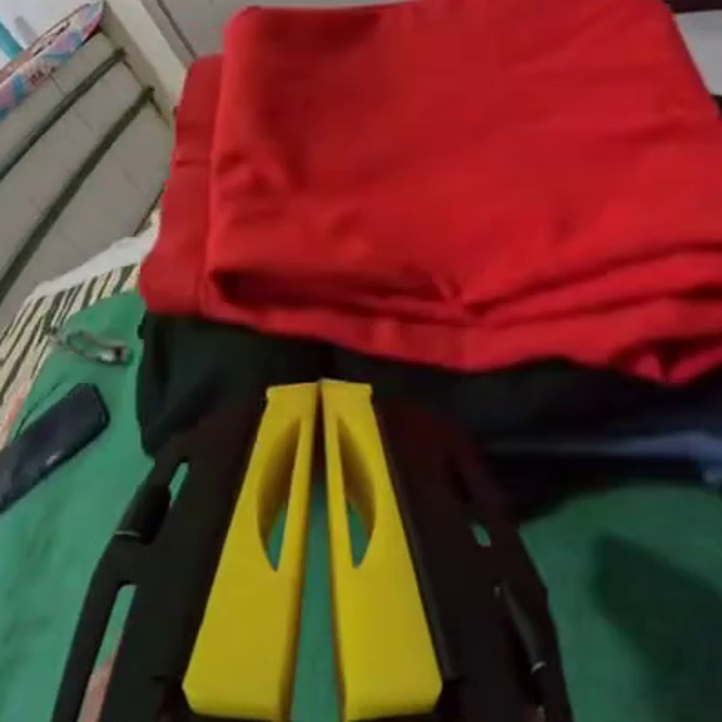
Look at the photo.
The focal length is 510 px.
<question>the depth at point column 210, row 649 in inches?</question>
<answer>2.5</answer>
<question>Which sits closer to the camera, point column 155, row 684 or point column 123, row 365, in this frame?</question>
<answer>point column 155, row 684</answer>
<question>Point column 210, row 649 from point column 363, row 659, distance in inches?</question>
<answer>0.9</answer>
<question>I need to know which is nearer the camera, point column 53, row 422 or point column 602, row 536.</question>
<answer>point column 602, row 536</answer>
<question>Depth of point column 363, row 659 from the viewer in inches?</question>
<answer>2.5</answer>
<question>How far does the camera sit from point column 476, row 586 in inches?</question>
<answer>3.0</answer>
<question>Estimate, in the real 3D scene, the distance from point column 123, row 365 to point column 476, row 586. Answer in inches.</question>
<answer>22.3</answer>
